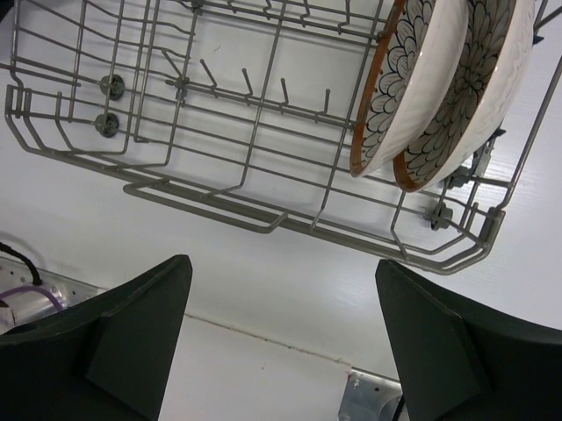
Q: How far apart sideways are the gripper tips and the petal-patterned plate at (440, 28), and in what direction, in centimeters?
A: 9.8 centimeters right
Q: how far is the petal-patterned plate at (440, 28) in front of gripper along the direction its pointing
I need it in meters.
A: about 0.142 meters
